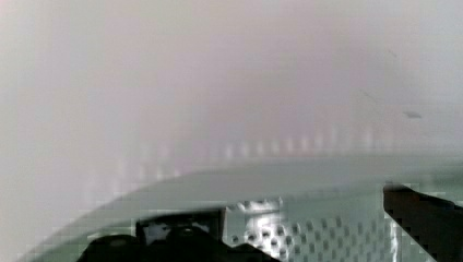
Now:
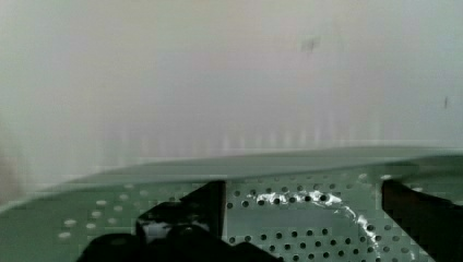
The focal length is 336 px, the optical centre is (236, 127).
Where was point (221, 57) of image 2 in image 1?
out of view
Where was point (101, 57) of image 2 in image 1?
out of view
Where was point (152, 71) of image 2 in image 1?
out of view
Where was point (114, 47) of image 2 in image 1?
out of view
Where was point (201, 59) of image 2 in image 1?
out of view
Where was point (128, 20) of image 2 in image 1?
out of view
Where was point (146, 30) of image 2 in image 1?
out of view
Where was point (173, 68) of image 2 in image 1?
out of view
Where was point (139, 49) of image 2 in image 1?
out of view
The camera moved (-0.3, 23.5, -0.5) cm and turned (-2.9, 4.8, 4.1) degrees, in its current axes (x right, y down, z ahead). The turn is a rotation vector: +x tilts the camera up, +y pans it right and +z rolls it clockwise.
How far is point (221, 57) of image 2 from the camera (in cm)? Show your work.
In image 1: out of view, so can't triangulate
Depth by eye ≈ 18.6 cm
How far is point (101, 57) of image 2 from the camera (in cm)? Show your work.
In image 1: out of view, so can't triangulate
Depth by eye ≈ 18.9 cm
